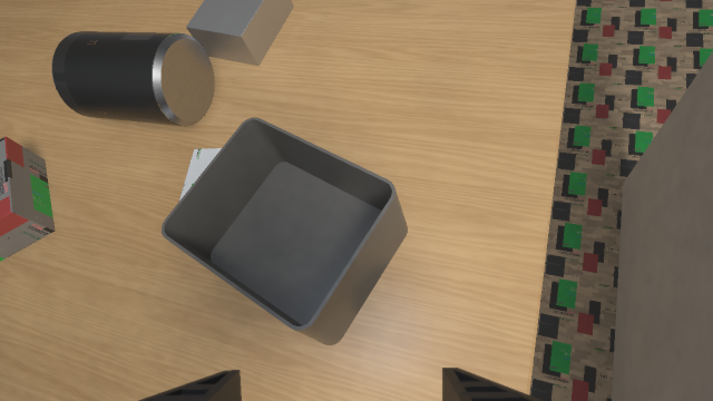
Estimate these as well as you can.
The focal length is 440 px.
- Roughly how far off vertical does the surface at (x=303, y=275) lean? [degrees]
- ~90 degrees.
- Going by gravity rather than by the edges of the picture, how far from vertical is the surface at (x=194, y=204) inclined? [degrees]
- ~0 degrees.
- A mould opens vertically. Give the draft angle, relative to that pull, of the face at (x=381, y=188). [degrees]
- ~0 degrees.
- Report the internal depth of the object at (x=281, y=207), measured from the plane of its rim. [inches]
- ~2.2 inches.
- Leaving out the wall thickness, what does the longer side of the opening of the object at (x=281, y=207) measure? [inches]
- ~4.7 inches.
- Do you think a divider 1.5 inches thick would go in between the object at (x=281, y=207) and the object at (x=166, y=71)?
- Yes.
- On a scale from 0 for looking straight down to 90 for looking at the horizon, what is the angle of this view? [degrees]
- ~28 degrees.
